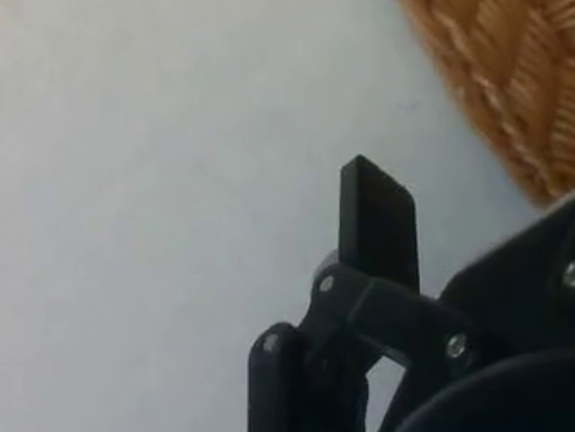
Prompt: please estimate depth for the spot at x=244, y=364
Response: Roughly 48.4 cm from the viewpoint.

Prompt: If I drew a straight line from the spot at x=154, y=325 to the spot at x=244, y=364, how long would it be?
Response: I'd say 4.6 cm.

Prompt: how far away is the spot at x=231, y=385 from the camera in this shot
Response: Its depth is about 49.1 cm.

